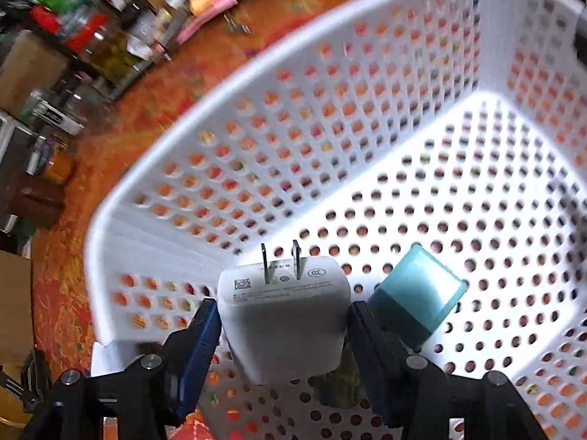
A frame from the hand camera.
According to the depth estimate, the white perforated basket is two hundred eight millimetres from the camera.
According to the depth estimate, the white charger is one hundred five millimetres from the camera.
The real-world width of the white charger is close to fifty millimetres.
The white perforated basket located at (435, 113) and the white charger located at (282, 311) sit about two hundred fourteen millimetres from each other.
